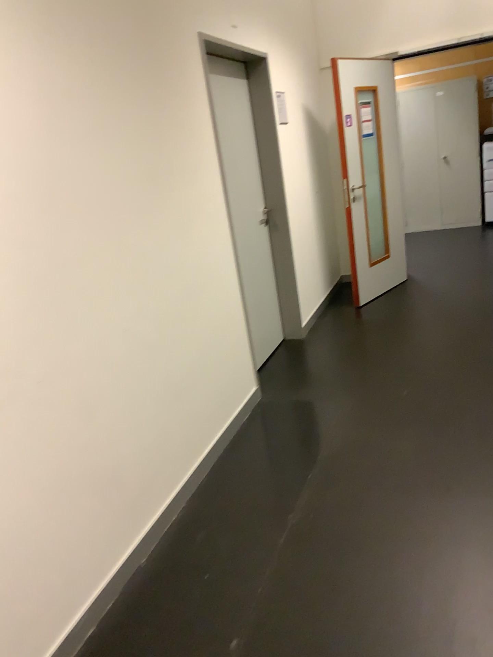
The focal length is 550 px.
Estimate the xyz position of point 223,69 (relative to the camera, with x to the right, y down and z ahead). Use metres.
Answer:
(-0.14, -1.57, 3.39)

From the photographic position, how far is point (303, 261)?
4.42 m

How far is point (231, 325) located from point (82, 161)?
1420 mm

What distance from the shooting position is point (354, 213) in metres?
4.59

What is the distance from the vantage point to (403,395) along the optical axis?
306 cm

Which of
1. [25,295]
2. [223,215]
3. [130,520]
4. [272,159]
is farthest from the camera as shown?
[272,159]

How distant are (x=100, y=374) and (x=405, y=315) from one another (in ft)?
10.0

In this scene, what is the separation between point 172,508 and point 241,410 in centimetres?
90

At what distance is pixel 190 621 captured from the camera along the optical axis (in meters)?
1.78

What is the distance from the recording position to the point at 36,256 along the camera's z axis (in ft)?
5.42

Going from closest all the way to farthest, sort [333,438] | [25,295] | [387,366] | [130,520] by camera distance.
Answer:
[25,295]
[130,520]
[333,438]
[387,366]

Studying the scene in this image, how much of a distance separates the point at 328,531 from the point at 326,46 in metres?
4.32

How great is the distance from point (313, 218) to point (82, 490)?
348 centimetres

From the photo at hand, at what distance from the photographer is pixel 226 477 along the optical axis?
253 centimetres

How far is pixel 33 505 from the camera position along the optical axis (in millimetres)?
1615

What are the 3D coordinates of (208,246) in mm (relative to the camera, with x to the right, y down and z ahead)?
(-192, -385, 2799)

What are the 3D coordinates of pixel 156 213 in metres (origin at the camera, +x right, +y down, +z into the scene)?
(-0.38, -0.46, 2.33)

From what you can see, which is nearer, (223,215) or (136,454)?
(136,454)

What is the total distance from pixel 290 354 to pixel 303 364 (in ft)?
0.77

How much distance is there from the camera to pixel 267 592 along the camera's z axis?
6.02 ft

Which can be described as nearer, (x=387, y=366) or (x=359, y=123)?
(x=387, y=366)

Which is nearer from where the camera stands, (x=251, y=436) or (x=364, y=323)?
(x=251, y=436)

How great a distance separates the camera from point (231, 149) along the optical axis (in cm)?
351
